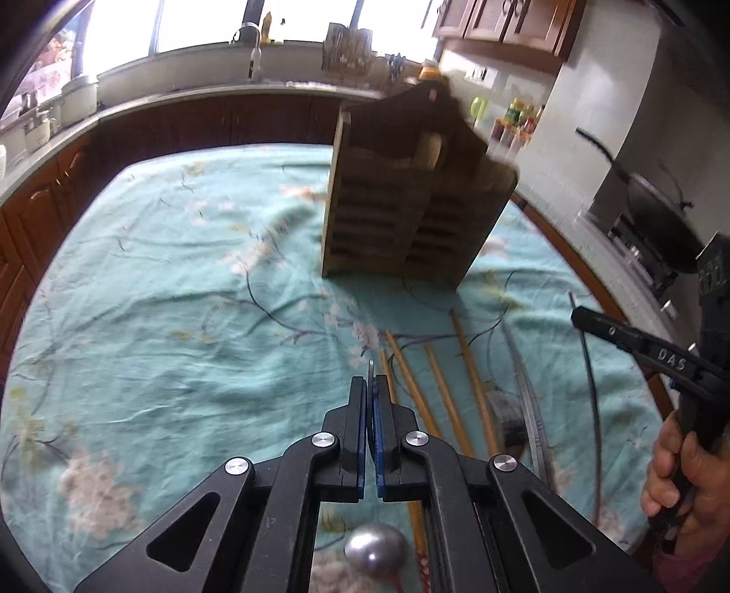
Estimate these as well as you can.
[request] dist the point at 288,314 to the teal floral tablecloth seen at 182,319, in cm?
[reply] That's roughly 9.5 cm.
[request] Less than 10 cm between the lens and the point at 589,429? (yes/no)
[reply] No.
